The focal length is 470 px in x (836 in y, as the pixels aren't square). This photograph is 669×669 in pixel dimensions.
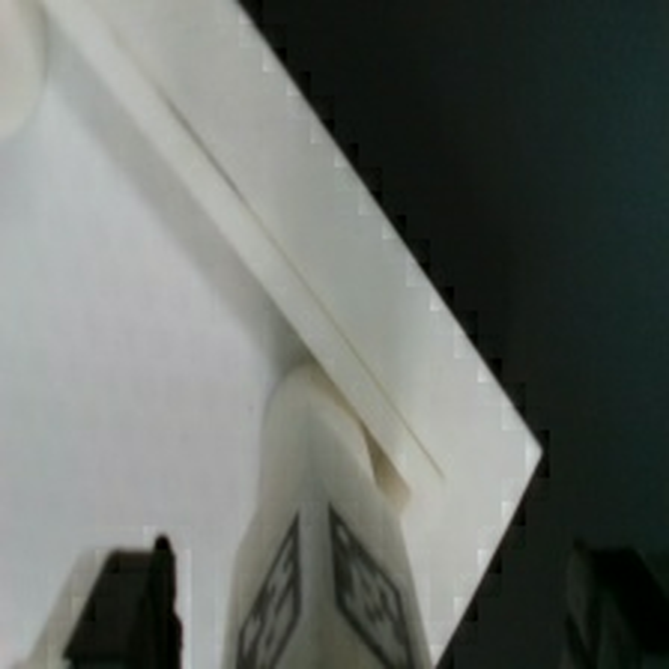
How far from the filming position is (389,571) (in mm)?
99

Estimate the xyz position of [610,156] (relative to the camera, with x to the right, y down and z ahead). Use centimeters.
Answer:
(8.6, -3.1, 15.0)

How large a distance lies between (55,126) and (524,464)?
13.9 cm

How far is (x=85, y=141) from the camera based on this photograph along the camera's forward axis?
5.14 inches

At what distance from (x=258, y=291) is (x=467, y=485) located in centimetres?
6.8

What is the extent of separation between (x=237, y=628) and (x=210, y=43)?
2.83 inches

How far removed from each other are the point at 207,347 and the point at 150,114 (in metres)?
0.05

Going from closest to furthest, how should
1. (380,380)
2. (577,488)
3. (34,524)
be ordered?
(380,380), (34,524), (577,488)

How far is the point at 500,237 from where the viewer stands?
0.15m

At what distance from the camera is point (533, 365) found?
6.20 inches

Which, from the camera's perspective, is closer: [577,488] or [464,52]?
[464,52]

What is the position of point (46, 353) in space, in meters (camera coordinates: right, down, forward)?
(-0.085, 0.004, 0.138)

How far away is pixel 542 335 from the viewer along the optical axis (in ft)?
0.51

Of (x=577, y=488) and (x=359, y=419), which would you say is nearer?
(x=359, y=419)

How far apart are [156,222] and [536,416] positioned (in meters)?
0.13

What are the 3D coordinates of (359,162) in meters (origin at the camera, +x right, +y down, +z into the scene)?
(0.006, -0.028, 0.143)

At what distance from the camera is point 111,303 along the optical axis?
0.14m

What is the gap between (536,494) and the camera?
0.538ft

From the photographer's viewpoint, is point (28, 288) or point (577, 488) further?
point (577, 488)

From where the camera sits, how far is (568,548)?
16.8 centimetres

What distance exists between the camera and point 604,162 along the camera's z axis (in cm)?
15.0

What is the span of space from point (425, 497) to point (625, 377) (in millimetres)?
82

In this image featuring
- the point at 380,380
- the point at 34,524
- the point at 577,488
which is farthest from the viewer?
the point at 577,488
